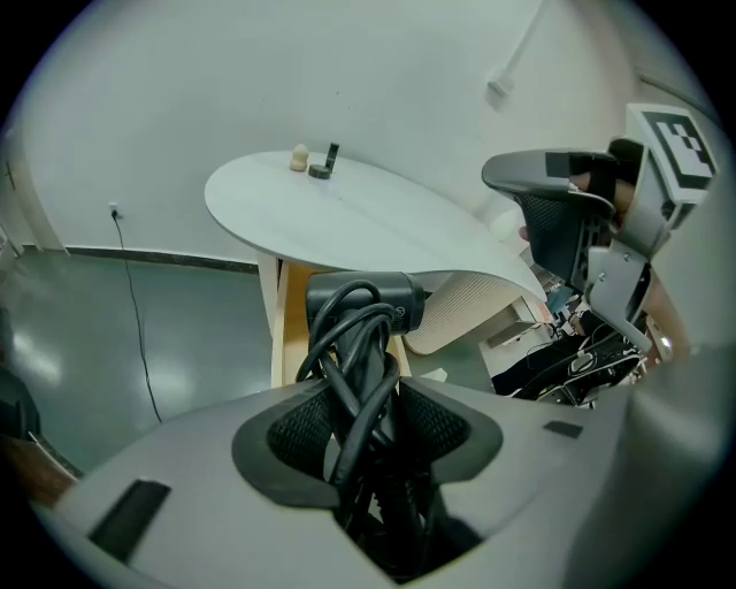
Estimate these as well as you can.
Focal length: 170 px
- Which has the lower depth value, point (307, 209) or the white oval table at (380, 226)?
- Point (307, 209).
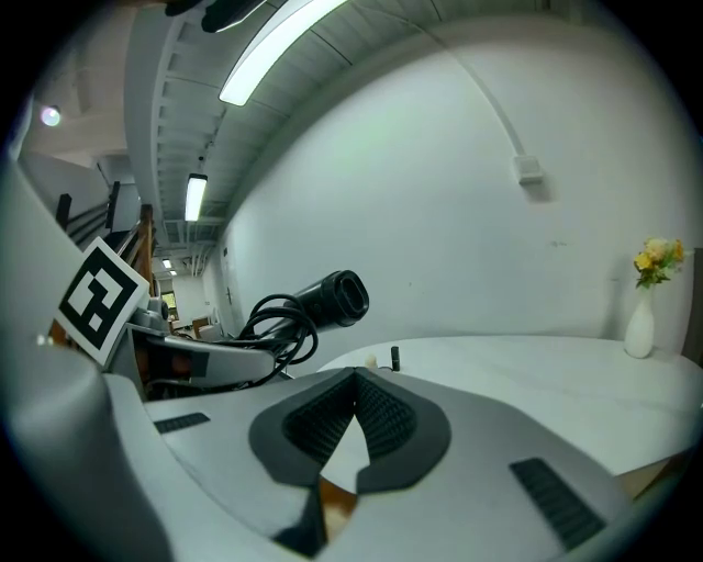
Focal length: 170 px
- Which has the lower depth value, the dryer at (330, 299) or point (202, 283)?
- The dryer at (330, 299).
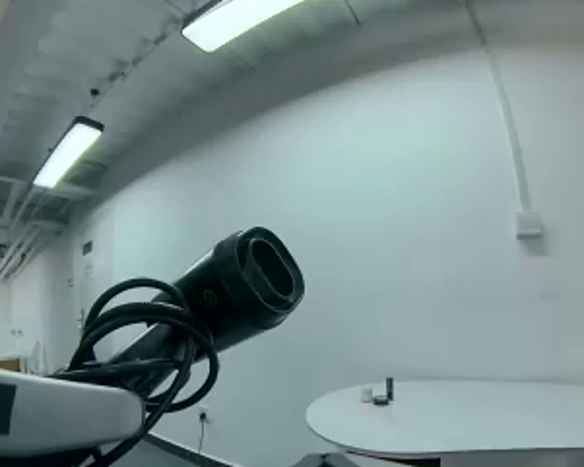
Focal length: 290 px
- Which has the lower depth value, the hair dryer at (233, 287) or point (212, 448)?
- The hair dryer at (233, 287).
